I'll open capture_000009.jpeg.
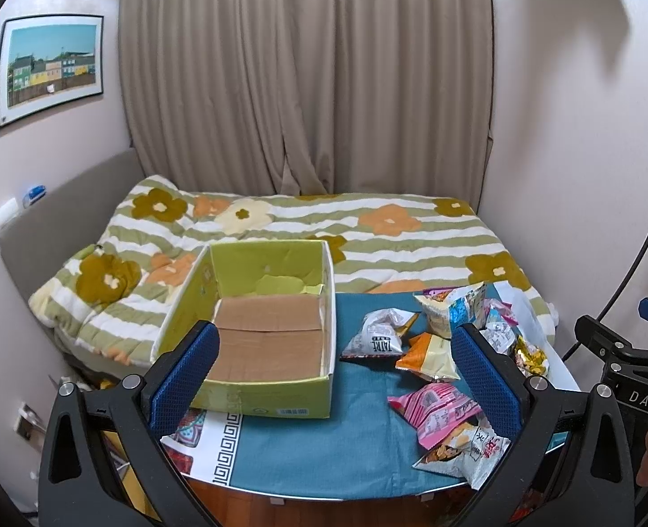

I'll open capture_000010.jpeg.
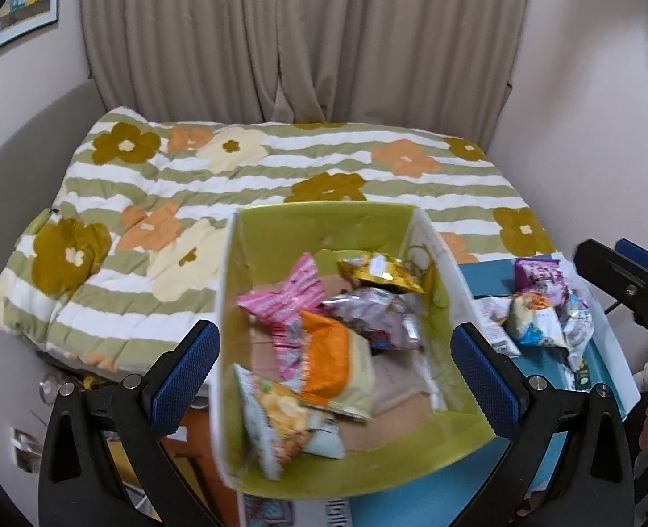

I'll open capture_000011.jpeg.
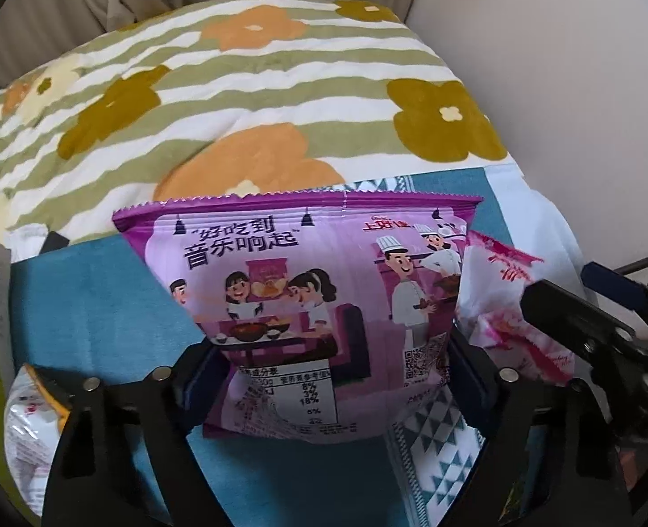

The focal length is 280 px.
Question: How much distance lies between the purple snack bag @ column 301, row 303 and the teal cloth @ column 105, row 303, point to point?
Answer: Approximately 13.5 cm

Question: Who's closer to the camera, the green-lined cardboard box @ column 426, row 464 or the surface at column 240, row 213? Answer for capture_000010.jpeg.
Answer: The green-lined cardboard box @ column 426, row 464

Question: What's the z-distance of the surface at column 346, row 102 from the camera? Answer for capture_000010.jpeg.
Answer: Approximately 122.9 cm

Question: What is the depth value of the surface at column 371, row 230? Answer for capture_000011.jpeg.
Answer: Approximately 8.5 cm

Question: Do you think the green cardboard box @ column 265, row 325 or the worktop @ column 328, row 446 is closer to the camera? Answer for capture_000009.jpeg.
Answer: The worktop

